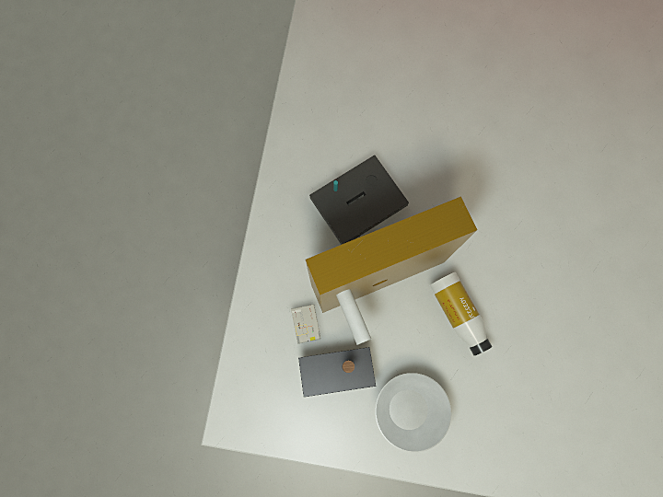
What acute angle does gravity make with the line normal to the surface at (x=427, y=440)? 65°.
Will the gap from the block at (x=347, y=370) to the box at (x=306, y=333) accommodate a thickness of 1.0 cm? Yes.
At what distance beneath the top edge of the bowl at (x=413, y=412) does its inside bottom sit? 4.8 cm.
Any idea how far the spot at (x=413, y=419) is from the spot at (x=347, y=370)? 15.3 cm.
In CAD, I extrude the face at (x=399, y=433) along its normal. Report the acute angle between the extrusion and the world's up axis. 63°.
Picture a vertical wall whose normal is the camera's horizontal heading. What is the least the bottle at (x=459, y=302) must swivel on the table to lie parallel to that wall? 63°.
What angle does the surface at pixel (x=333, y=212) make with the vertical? 90°.
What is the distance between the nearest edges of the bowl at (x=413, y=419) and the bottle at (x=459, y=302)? 7.5 cm.
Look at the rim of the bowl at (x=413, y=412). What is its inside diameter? 10.2 cm.
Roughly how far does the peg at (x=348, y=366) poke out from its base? 4.2 cm.
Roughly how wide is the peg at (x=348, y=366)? 1.6 cm.
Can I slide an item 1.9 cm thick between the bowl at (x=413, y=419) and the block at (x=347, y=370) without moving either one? No.
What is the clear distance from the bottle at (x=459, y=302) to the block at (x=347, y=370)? 12.6 cm.
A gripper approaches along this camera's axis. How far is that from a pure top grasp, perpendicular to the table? 13°.
